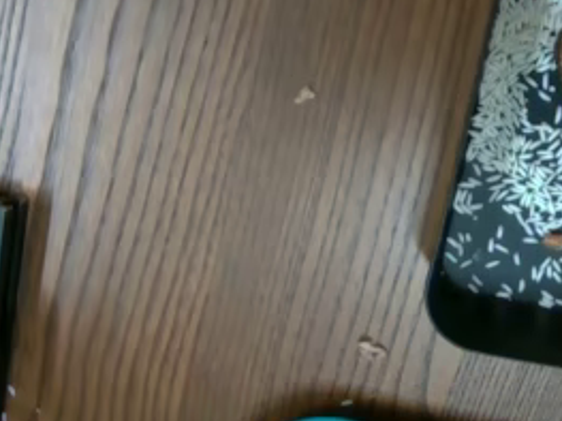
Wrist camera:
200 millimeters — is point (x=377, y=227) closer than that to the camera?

no

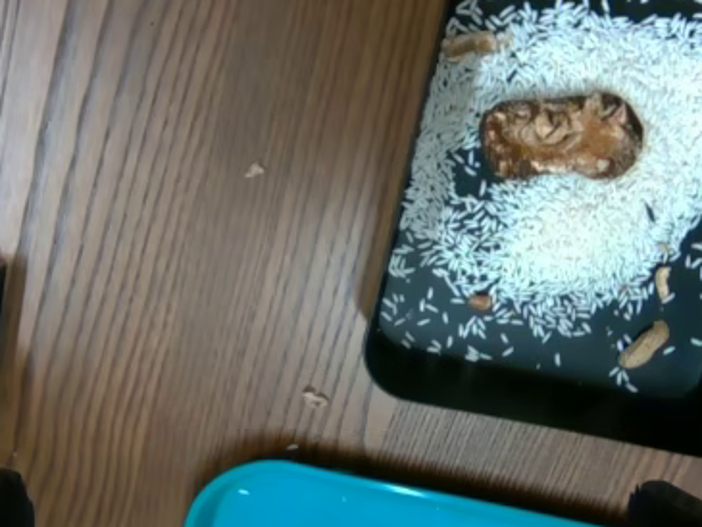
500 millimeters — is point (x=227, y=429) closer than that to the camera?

yes

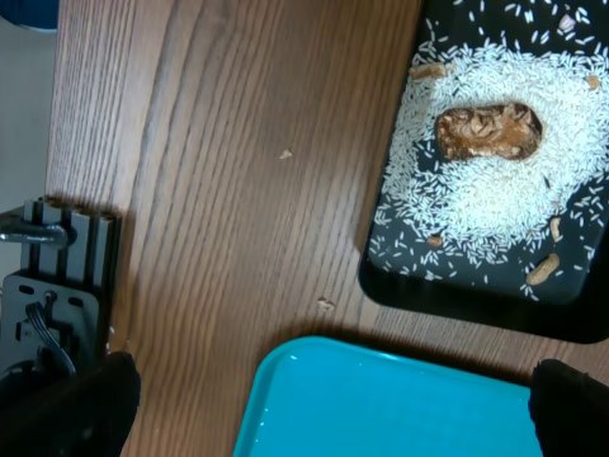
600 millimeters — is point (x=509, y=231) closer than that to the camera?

yes

